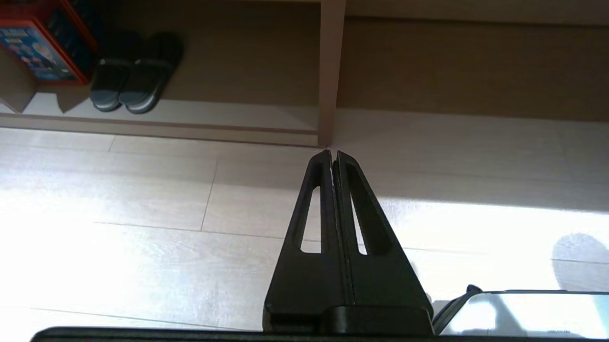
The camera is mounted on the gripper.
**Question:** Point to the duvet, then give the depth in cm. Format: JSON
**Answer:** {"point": null, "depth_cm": null}

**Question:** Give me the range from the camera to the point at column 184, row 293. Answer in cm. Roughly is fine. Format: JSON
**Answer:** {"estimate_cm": 67}

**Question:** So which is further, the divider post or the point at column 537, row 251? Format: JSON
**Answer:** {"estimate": "point at column 537, row 251"}

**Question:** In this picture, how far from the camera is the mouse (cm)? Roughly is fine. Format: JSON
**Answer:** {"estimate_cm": null}

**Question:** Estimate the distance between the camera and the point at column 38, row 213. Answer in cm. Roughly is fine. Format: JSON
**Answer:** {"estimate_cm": 76}

